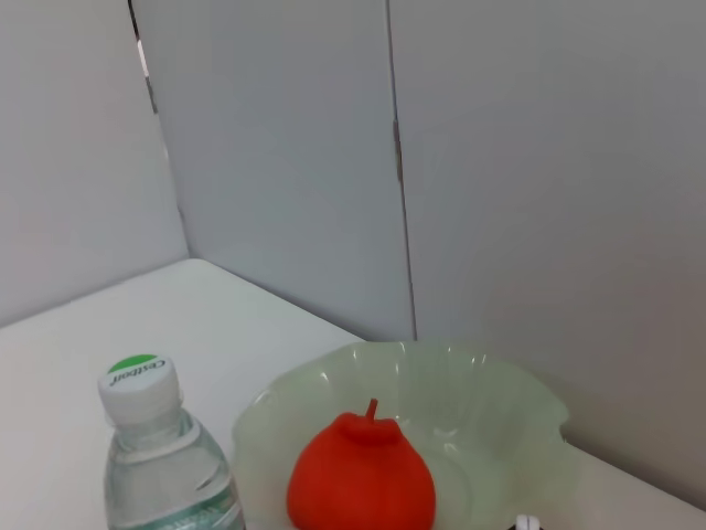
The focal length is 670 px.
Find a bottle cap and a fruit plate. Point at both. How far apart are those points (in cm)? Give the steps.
Bottle cap: at (138, 391), depth ≈ 27.7 cm
Fruit plate: at (479, 419), depth ≈ 47.8 cm
Difference in the image plane ≈ 18.5 cm
Depth difference = 47.8 − 27.7 = 20.1 cm
Distance = √(difference in the image plane² + depth difference²) = √(18.5² + 20.1²) = 27.3 cm
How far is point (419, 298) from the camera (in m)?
0.563
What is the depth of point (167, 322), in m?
0.711
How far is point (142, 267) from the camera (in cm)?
84.6
